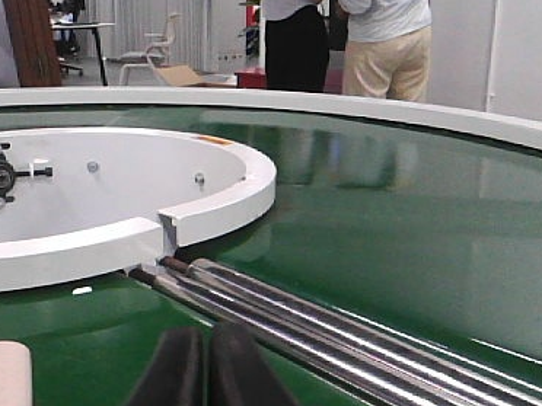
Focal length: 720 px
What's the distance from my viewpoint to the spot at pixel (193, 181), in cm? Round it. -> 108 cm
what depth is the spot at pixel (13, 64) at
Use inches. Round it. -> 79 in
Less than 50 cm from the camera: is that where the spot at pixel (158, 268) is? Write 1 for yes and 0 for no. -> 0
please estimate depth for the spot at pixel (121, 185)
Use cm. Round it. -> 113 cm
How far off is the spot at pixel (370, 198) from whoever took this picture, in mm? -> 941 mm
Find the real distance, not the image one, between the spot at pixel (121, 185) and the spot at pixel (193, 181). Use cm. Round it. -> 13 cm
